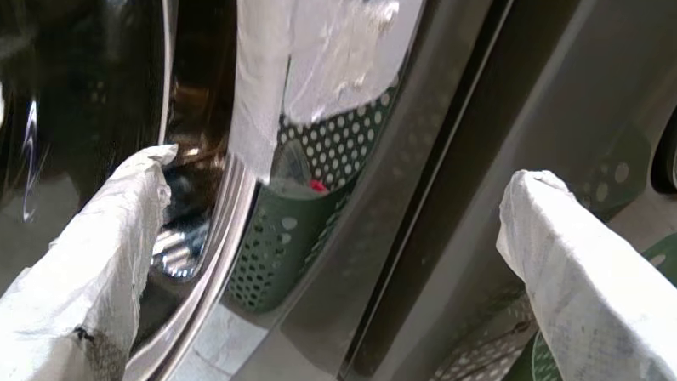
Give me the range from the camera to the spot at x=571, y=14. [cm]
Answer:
about 25.8cm
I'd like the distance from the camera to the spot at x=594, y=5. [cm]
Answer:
about 25.8cm
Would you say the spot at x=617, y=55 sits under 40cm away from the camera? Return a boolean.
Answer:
true
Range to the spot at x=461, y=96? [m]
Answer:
about 0.287m
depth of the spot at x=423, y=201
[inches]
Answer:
about 13.6in
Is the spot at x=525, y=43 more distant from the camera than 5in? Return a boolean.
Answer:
true
